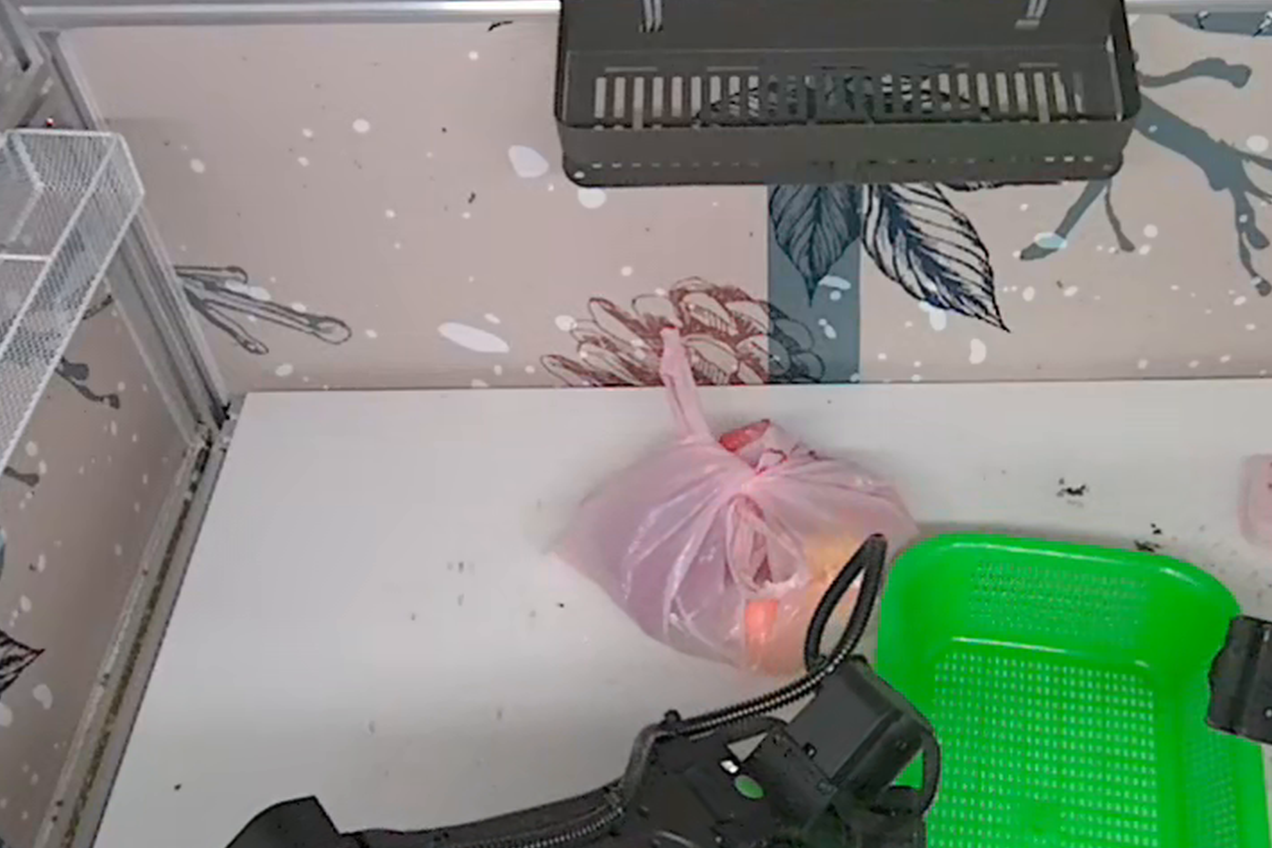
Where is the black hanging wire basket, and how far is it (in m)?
(653, 88), 0.974 m
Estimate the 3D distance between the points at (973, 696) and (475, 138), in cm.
61.5
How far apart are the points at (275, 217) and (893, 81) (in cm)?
55.0
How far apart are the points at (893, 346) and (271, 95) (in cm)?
59.6
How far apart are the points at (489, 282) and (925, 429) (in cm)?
43.4
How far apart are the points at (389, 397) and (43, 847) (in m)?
0.499
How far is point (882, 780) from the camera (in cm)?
69.7
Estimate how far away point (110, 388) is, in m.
1.144
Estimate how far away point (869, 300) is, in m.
1.227
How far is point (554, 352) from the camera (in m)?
1.259
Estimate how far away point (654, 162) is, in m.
0.941
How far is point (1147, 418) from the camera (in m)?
1.278
